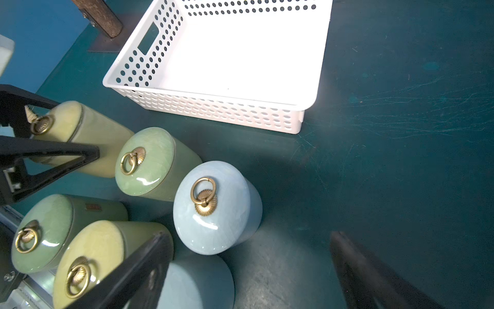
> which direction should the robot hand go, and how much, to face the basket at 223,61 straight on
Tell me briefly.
Move 0.051m left and 0.076m up to align with the basket.
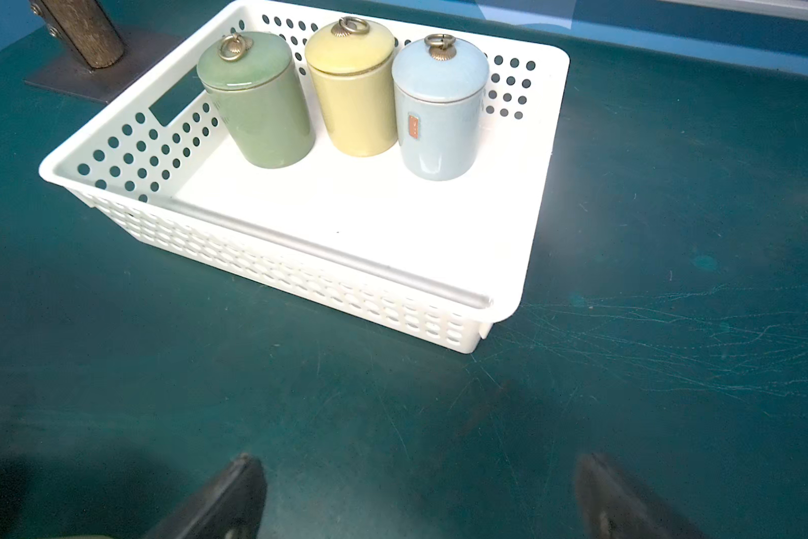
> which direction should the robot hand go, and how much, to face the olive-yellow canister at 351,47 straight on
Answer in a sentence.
Move 0.056m left and 0.130m up to align with the olive-yellow canister at 351,47.
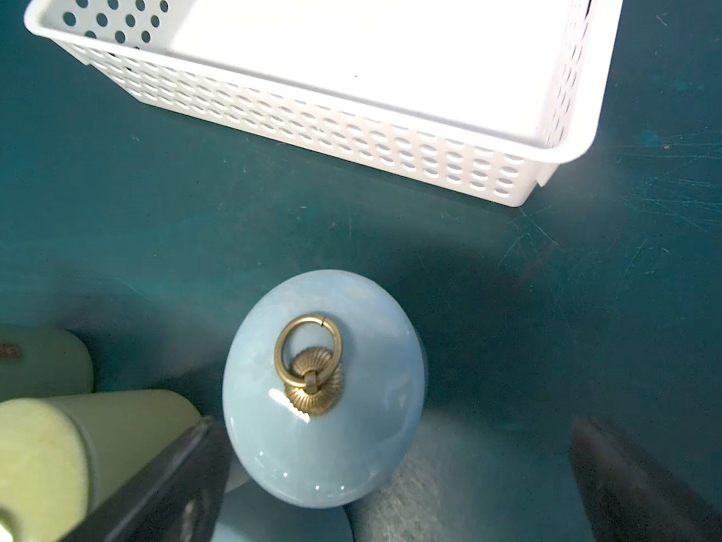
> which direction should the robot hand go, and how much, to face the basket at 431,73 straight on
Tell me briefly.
Move 0.028m right and 0.064m up to align with the basket.
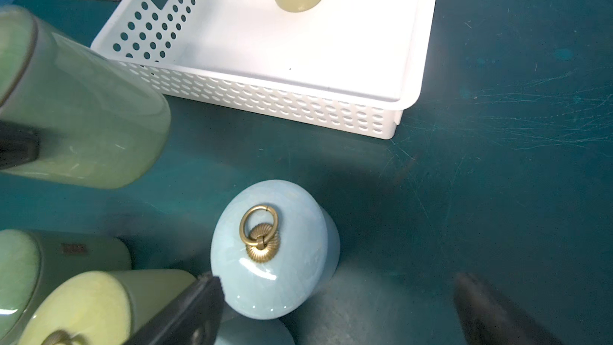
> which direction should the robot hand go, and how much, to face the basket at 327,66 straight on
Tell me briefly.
Move 0.011m left and 0.033m up to align with the basket.
